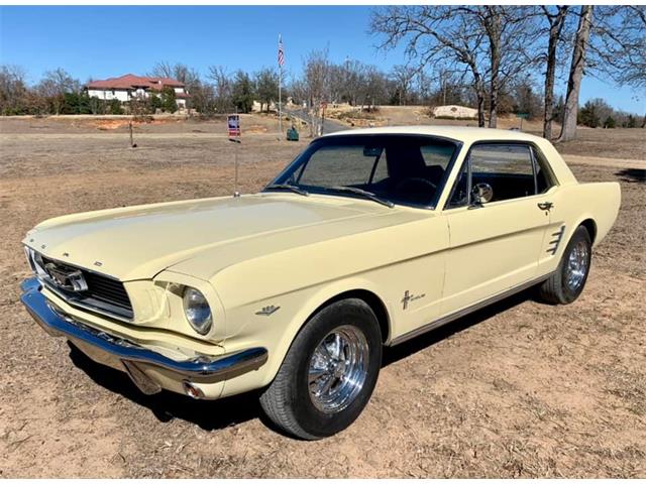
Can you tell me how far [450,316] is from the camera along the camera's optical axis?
360 cm

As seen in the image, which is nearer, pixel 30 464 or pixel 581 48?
pixel 30 464

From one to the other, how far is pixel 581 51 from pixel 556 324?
80.3 feet

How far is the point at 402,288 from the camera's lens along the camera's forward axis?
3.14 meters

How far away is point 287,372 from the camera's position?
8.54ft

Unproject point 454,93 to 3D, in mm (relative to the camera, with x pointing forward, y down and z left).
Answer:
(27391, -7742, -6850)

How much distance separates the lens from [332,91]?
4472cm

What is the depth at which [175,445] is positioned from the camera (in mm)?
2863

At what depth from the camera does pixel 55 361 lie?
379 centimetres

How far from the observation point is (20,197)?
11.1 m

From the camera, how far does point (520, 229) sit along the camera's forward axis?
13.2ft

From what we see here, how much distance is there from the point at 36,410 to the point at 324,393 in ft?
5.74

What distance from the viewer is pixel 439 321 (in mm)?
3510

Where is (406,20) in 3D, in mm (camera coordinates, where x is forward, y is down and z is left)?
(25234, -10615, -3990)

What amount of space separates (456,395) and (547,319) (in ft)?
5.84

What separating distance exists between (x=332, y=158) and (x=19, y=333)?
289cm

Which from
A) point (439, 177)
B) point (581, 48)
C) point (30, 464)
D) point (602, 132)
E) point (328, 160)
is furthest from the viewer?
point (602, 132)

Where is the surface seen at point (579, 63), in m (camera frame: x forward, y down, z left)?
(25.19, -8.57, -12.28)

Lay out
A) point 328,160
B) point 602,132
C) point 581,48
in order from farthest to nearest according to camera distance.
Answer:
point 602,132 → point 581,48 → point 328,160

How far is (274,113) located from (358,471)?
64.8 meters

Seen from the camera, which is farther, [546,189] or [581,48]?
[581,48]

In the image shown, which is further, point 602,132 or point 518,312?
point 602,132

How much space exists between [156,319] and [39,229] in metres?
1.40
